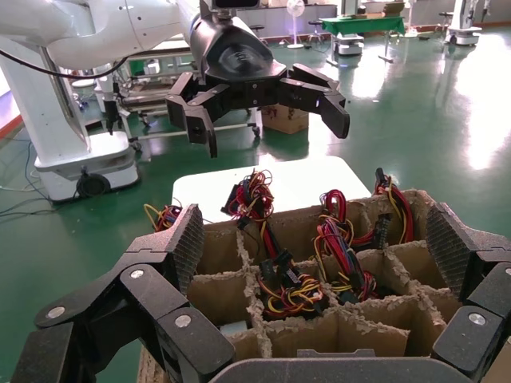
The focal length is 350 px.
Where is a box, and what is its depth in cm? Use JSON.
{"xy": [283, 119], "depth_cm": 335.8}
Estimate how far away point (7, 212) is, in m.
2.455
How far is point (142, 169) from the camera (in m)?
2.905
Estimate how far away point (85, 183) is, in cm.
240.9
